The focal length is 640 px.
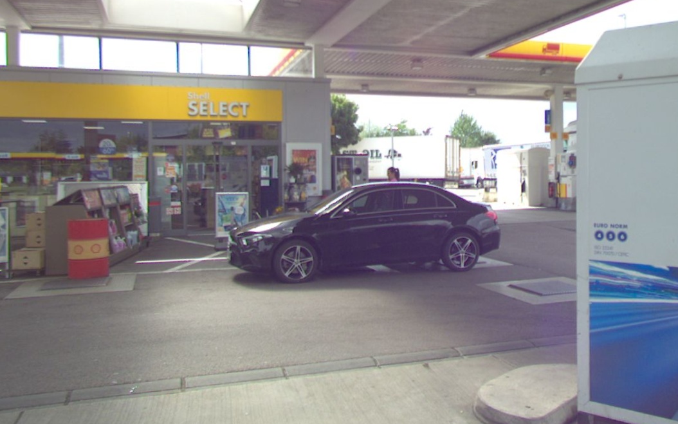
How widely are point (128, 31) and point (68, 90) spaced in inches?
77.8

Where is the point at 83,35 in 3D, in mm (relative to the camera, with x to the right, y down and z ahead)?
(-6141, -4209, 16182)

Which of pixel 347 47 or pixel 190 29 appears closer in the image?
pixel 190 29

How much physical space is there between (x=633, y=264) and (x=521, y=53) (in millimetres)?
10289

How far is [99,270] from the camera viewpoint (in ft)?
34.3

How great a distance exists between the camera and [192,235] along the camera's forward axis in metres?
16.8

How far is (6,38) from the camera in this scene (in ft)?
50.9

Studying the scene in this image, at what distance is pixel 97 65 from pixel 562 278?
40.2 ft

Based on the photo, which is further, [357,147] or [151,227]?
[357,147]

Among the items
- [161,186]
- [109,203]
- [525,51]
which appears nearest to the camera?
[109,203]

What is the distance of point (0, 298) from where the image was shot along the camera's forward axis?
9216mm

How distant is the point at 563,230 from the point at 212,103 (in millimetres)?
9876

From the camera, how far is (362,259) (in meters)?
10.0

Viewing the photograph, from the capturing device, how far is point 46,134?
23267mm

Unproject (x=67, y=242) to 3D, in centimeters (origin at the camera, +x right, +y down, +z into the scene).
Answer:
(-414, 44, 1053)

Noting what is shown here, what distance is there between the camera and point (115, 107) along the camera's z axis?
632 inches

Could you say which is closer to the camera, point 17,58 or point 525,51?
point 17,58

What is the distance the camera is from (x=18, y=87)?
1552 centimetres

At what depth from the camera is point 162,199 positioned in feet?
55.8

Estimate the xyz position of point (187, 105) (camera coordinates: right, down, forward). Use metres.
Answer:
(-3.74, -2.61, 16.44)

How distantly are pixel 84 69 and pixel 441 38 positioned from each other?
897cm

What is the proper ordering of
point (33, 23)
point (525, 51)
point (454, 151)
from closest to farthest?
point (33, 23), point (525, 51), point (454, 151)

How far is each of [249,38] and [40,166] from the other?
34.0 feet
